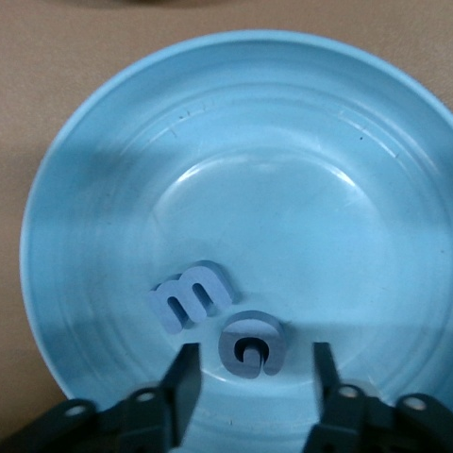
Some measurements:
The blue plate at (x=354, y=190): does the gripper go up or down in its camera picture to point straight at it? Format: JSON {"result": "up"}
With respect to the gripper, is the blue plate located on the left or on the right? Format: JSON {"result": "right"}
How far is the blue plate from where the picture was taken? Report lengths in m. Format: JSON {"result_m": 0.155}
